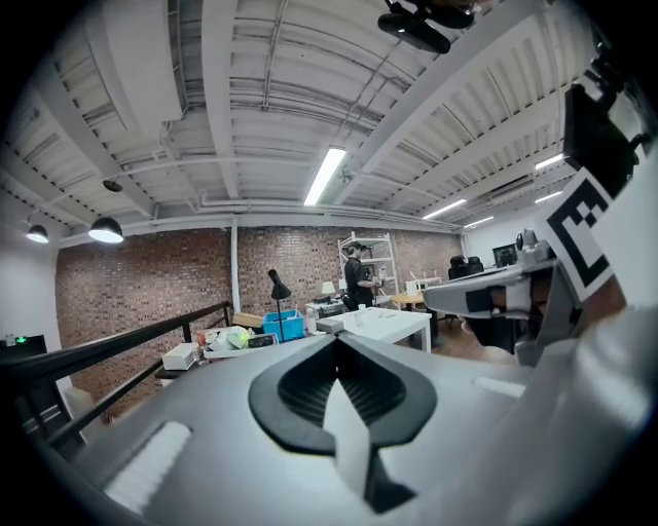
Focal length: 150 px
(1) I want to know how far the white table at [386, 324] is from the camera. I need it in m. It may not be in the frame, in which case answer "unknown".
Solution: ~1.07 m.
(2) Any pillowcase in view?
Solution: No.
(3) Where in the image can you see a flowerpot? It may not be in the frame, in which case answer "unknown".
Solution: unknown
